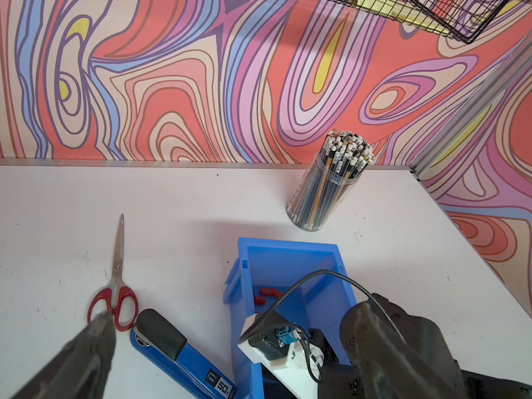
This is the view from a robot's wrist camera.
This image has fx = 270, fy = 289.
- L/R offset from the gripper to the blue stapler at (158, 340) (m; count right as positive): -0.086
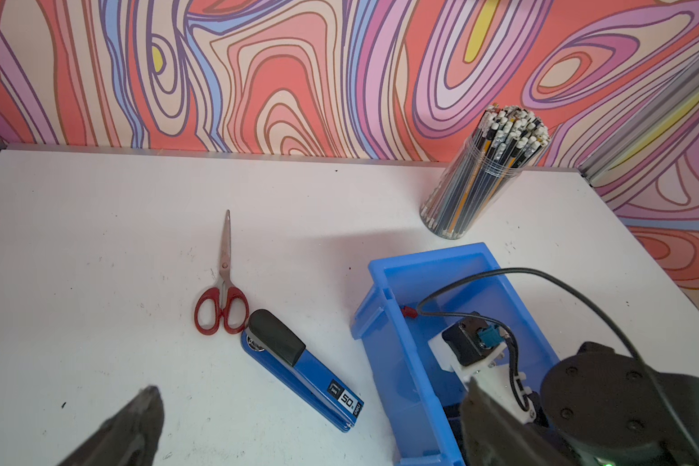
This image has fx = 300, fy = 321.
- L/R offset from the gripper to the blue stapler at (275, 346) (m; count right as positive): -0.033
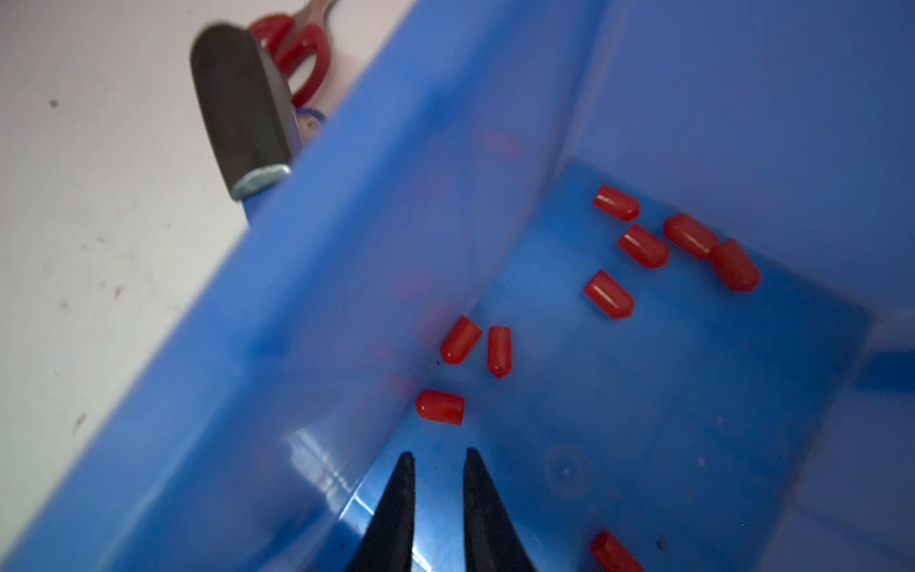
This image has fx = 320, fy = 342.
- L/R offset from the gripper to the blue bin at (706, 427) (m; count right as positive): 0.100
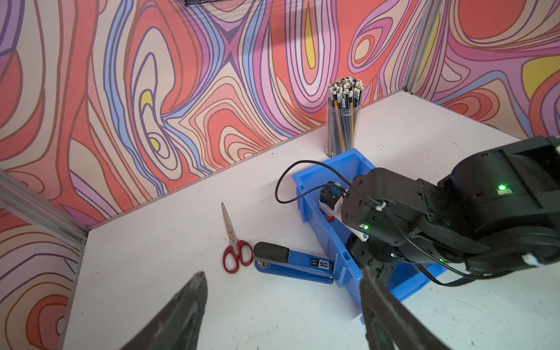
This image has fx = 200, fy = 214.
- L/R offset from the gripper to the scissors blade (m; count right as positive): -0.141
